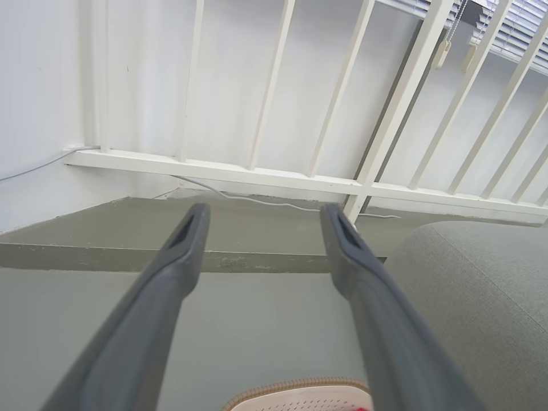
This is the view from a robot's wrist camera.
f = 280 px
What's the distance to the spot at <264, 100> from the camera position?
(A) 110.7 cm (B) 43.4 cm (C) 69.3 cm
(C)
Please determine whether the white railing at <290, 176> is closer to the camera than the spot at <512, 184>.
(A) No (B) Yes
(B)
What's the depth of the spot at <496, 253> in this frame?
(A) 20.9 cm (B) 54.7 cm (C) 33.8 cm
(B)
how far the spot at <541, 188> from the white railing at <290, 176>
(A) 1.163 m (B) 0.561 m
(A)
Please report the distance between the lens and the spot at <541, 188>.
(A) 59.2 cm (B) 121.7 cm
(B)
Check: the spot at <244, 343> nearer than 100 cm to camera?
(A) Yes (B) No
(A)
